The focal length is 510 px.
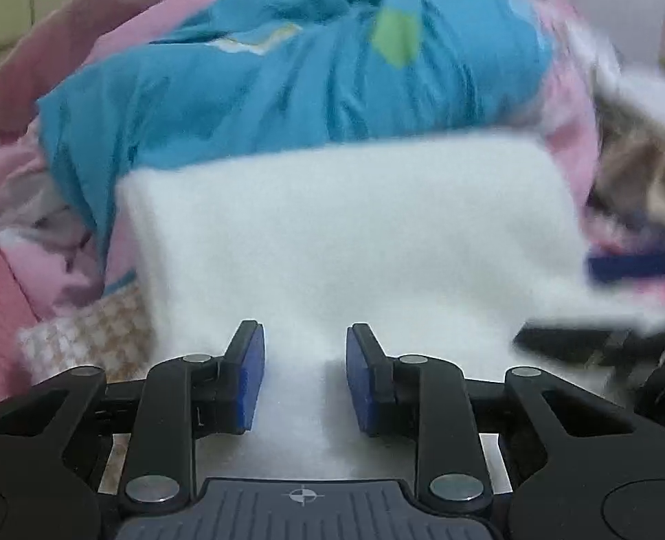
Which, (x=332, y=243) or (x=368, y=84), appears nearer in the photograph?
(x=332, y=243)

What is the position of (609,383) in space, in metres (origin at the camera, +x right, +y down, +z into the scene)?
(0.091, 0.039, 0.149)

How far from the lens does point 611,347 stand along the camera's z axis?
148 millimetres

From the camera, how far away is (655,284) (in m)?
0.209

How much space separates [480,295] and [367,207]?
56mm

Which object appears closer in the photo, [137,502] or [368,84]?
[137,502]

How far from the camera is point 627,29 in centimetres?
170.7

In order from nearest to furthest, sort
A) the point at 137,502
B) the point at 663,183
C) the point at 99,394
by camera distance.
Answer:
the point at 137,502, the point at 99,394, the point at 663,183

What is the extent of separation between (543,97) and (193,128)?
293mm

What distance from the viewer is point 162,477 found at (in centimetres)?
6.5

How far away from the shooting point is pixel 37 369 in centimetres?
20.3

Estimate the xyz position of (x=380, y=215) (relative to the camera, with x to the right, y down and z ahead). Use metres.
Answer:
(0.019, -0.021, 0.200)

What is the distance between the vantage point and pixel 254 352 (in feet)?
0.409

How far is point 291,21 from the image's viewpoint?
341 mm

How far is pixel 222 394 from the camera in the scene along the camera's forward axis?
0.100 m

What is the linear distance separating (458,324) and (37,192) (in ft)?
0.853

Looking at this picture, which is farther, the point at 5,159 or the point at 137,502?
the point at 5,159

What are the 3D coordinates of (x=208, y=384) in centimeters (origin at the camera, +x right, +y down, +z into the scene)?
(-2.5, 2.4, 10.3)

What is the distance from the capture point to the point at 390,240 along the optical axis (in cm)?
19.6

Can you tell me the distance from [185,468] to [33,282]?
10.18 inches

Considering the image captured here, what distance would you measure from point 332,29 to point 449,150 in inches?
5.47

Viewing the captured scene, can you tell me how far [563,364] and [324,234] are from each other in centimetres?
10.0

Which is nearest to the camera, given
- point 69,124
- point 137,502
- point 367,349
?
point 137,502
